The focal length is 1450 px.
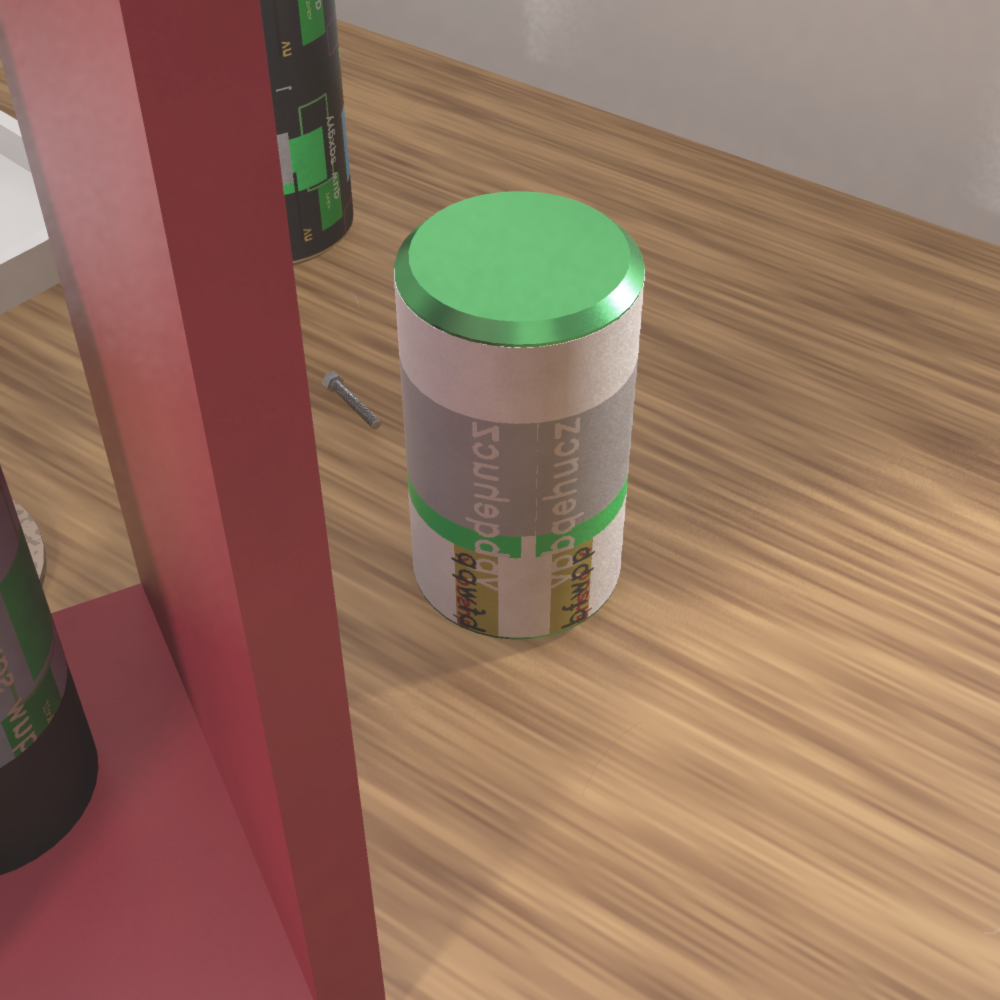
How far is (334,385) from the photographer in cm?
52.1

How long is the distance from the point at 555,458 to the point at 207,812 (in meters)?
0.131

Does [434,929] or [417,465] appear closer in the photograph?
[434,929]

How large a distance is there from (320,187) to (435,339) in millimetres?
216

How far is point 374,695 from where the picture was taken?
16.85 inches

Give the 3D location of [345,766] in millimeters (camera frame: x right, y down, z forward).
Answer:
(-30, 51, 279)

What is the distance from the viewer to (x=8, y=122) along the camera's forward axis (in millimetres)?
620

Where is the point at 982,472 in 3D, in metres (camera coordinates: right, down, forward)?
(0.165, -0.009, 0.495)

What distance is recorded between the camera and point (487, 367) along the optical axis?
0.364 meters

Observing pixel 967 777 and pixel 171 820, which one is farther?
pixel 967 777

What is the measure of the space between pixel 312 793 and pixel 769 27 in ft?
1.591

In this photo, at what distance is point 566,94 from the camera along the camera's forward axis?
741 millimetres

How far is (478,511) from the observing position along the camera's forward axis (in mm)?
401

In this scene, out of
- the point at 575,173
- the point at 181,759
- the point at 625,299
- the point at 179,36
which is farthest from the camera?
the point at 575,173

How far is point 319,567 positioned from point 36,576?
0.428 ft

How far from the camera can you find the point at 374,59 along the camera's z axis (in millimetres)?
699

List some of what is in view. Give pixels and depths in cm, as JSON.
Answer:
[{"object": "bolt", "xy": [338, 387], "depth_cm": 52.0}]

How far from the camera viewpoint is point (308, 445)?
0.721ft
